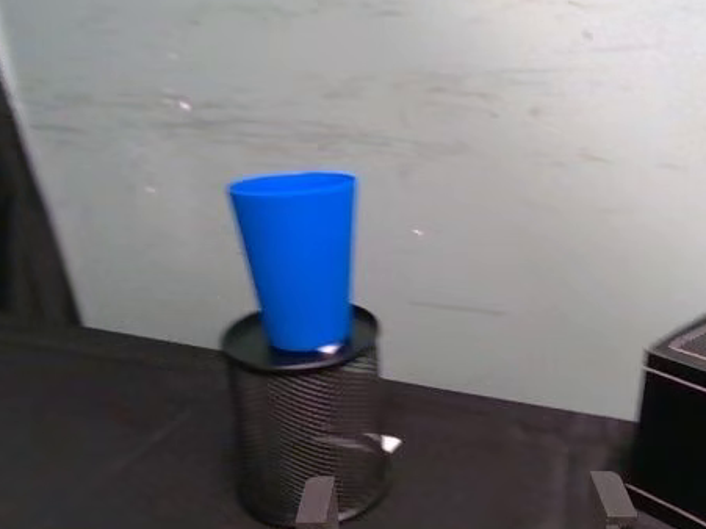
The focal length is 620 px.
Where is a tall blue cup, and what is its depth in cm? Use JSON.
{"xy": [295, 216], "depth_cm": 28.0}
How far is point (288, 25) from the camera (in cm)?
69.8
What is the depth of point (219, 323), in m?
0.910
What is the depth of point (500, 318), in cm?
72.7
